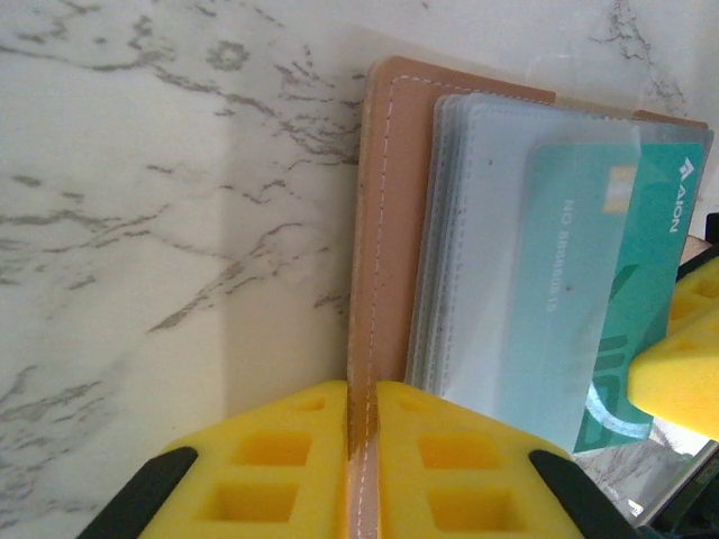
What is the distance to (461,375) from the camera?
0.094 metres

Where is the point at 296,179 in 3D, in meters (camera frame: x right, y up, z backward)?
(-0.010, 0.015, -0.074)

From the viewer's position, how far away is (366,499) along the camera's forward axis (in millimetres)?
96

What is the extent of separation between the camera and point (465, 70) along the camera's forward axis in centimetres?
9.0

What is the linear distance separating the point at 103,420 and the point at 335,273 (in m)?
0.044

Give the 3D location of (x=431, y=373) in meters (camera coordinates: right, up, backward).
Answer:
(0.015, -0.022, -0.091)

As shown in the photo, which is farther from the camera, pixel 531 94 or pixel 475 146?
pixel 531 94

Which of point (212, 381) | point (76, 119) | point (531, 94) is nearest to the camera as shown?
point (76, 119)

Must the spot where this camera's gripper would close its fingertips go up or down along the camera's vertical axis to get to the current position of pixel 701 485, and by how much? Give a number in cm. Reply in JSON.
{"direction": "down", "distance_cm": 15.1}

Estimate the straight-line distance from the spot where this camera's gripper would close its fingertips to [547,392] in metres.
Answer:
0.049

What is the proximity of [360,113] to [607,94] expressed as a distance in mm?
88

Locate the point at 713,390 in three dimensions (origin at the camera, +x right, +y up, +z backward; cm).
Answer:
(9.0, -3.1, -11.0)

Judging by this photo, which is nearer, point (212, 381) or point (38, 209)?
point (38, 209)

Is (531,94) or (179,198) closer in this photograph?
(179,198)

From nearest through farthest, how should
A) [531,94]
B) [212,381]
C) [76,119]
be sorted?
[76,119] → [212,381] → [531,94]

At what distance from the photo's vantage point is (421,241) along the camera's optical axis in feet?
0.284

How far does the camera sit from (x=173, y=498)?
0.177 ft

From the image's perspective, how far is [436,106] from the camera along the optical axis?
8.0 cm

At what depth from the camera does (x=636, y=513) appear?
28.6 cm

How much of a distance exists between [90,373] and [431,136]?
68mm

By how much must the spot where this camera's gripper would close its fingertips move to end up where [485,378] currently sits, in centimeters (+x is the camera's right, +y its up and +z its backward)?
(2.8, 0.5, -0.3)

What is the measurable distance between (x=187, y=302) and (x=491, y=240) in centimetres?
5.7

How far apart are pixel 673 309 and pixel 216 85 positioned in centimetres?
14.5

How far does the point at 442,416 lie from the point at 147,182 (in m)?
0.059

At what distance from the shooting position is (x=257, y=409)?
0.254 feet

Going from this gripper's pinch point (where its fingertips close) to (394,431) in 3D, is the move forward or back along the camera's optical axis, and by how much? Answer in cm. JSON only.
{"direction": "back", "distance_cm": 2.6}

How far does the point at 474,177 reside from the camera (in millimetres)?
80
